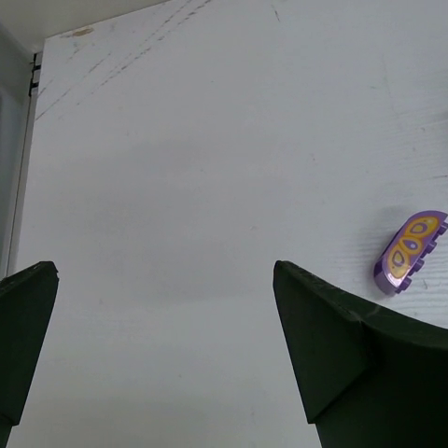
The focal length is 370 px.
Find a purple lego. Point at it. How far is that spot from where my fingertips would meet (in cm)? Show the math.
Where the fingertips would meet: pixel (161, 269), depth ≈ 14.9 cm
Purple lego: pixel (400, 260), depth ≈ 24.9 cm
Ahead = object depth - fingertip depth = 24.9 - 14.9 = 10.0 cm
Right of the fingertips ≈ 16.0 cm
Down from the fingertips ≈ 0.5 cm
Straight-line distance = sqrt(ahead^2 + right^2 + down^2) = sqrt(10.0^2 + 16.0^2 + 0.5^2) = 18.9 cm
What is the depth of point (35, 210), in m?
0.399
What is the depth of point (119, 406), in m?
0.306
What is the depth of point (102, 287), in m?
0.346
